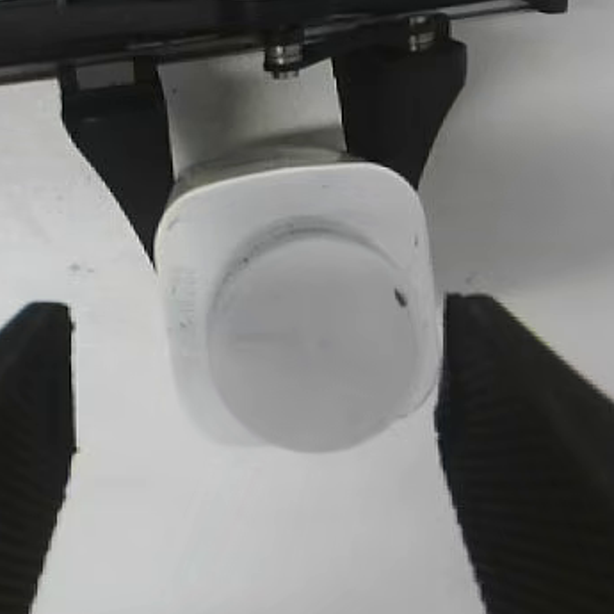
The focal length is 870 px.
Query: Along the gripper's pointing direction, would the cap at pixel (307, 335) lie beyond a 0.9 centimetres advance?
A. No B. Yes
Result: B. Yes
